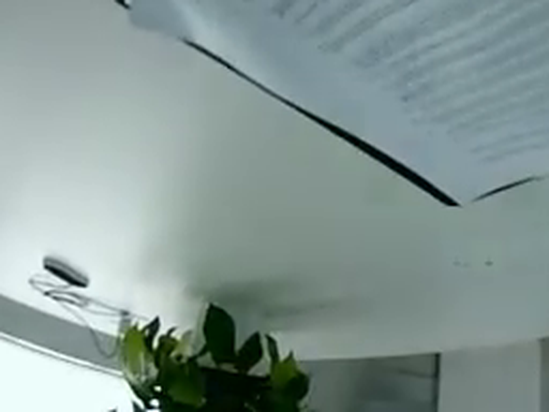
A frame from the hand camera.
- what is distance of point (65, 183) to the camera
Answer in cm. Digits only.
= 46.3
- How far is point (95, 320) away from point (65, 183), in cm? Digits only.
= 114.2
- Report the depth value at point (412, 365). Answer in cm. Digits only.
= 341.5
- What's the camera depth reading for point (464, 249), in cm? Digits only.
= 46.6
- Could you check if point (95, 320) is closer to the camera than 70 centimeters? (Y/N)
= N
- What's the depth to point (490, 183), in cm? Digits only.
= 32.3
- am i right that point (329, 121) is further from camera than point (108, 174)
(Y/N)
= N
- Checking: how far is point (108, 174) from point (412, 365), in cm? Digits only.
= 351.7
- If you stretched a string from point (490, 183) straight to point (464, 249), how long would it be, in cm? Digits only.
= 16.3
